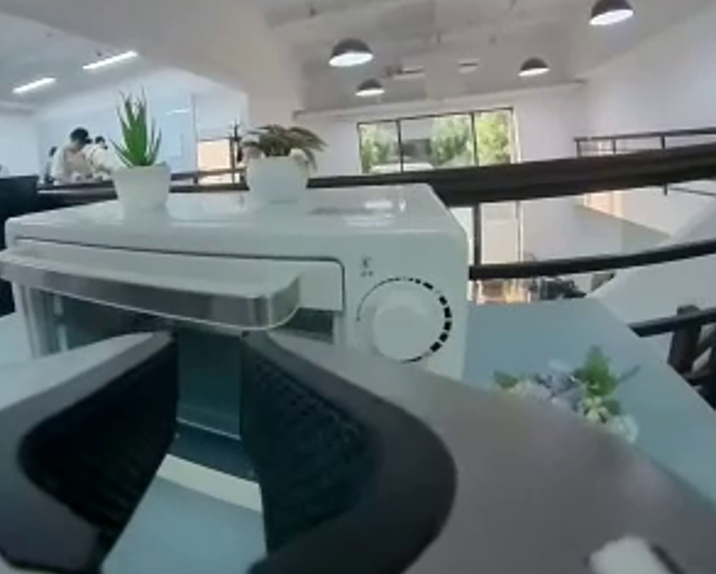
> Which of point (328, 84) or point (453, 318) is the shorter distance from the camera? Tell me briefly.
Point (453, 318) is closer.
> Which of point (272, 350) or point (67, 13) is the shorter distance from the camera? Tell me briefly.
Point (272, 350) is closer.
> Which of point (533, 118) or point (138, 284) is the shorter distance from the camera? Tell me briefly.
Point (138, 284) is closer.
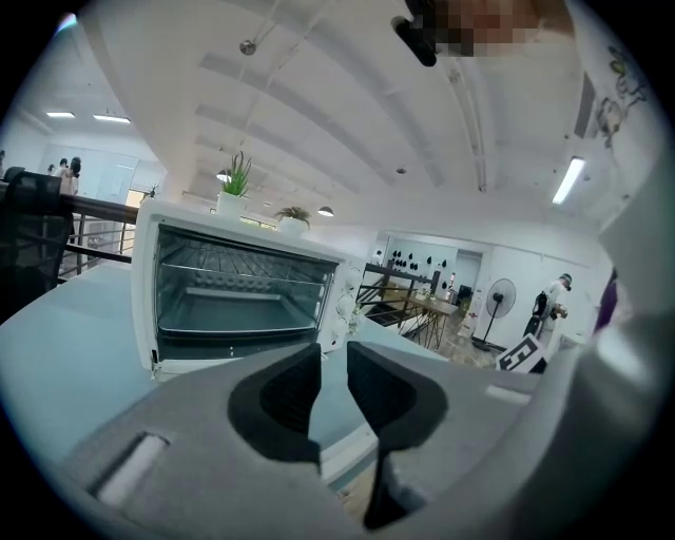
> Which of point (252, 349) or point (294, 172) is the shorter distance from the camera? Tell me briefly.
Point (252, 349) is closer.
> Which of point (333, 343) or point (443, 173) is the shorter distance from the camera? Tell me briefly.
Point (333, 343) is closer.
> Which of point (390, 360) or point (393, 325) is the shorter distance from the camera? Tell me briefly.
Point (390, 360) is closer.
